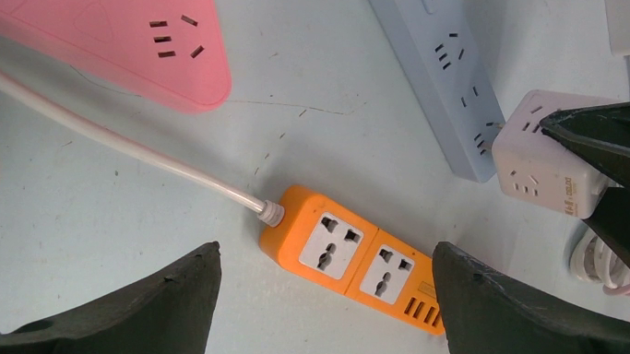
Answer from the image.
**Question:** In image terms, which way, left or right, should the gripper shift to go from the white power strip seen at (548,178) over to the light blue power strip seen at (418,7)?
**Answer:** left

**Question:** To make the light blue power strip seen at (418,7) bump the white power strip seen at (548,178) by a sideways shove, should the shove go leftward or rightward, as the camera sees it?
**Answer:** rightward

